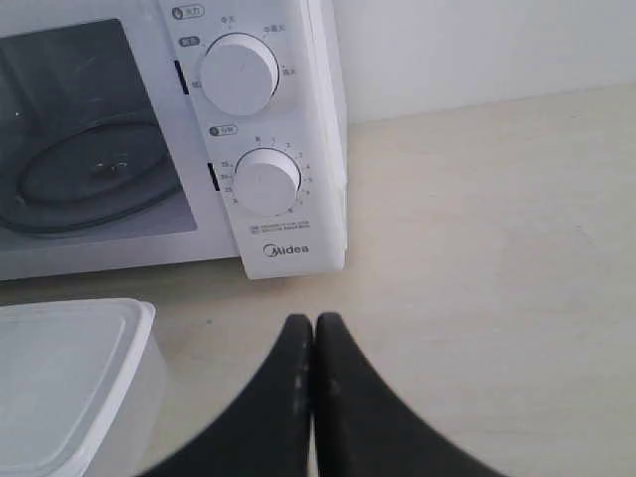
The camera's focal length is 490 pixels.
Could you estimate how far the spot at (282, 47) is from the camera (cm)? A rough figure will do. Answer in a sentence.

Measured from the camera, the spot at (282, 47) is 29 cm away.

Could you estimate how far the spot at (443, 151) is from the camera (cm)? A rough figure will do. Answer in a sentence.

Measured from the camera, the spot at (443, 151) is 56 cm away.

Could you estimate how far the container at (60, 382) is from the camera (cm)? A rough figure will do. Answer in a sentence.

Measured from the camera, the container at (60, 382) is 30 cm away.

